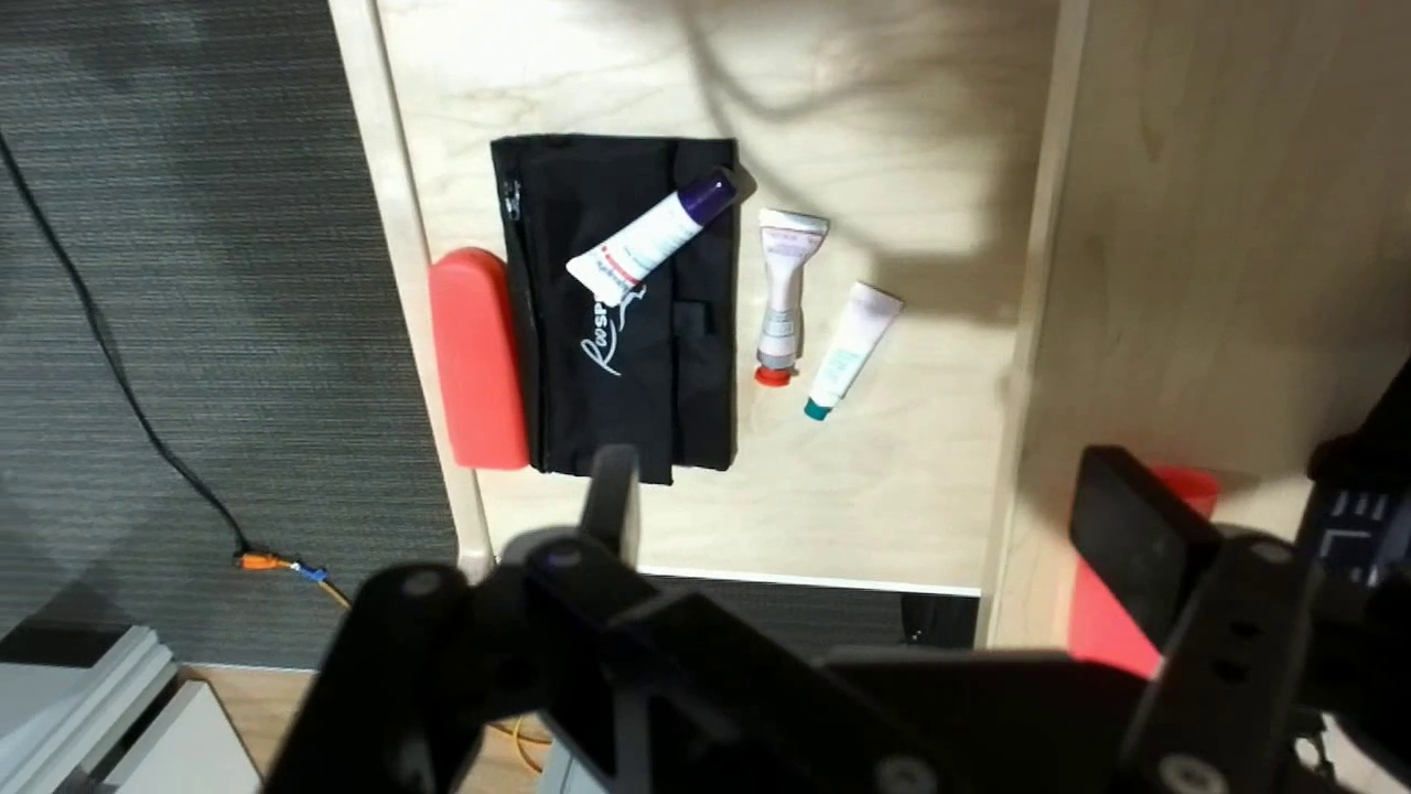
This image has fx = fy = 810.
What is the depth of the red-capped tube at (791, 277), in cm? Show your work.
Physical size ≈ 7.7 cm
Edge pixels: (790, 380), (793, 213)
Size in the image = √((793 - 790)² + (380 - 213)²) = 167 px
Distance = focal length × physical size / size in the image = 810 × 7.7 / 167 = 37.3 cm
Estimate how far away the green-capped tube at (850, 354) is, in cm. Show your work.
Physical size ≈ 6.7 cm
Edge pixels: (821, 419), (880, 291)
Size in the image = √((880 - 821)² + (419 - 291)²) = 141 px
Distance = focal length × physical size / size in the image = 810 × 6.7 / 141 = 38.5 cm
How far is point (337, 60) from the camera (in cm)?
103.0
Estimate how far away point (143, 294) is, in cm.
124.9
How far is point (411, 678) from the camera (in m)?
0.089
